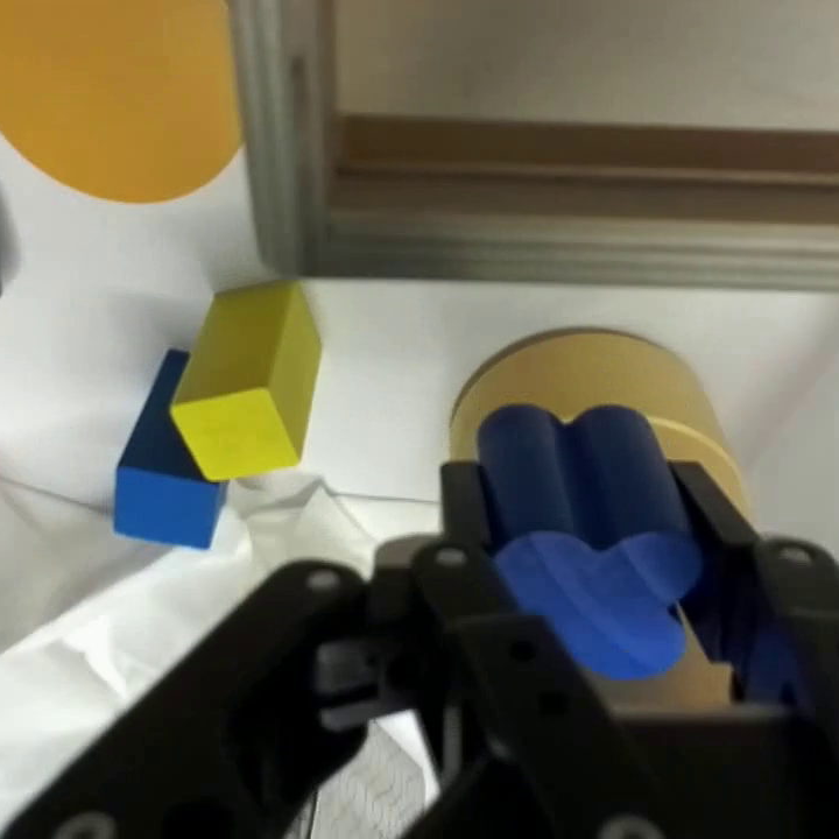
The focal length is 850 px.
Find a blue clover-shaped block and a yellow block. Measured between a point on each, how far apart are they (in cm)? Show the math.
Blue clover-shaped block: at (599, 551), depth ≈ 13.7 cm
Yellow block: at (242, 403), depth ≈ 22.1 cm
Gap across the image ≈ 7.8 cm
Depth gap = 22.1 − 13.7 = 8.4 cm
Distance = √(gap across the image² + depth gap²) = √(7.8² + 8.4²) = 11.5 cm
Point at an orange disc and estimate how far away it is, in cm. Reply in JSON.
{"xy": [103, 73], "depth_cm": 21.0}
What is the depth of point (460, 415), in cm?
29.0
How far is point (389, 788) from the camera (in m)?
0.437
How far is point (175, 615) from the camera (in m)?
0.298
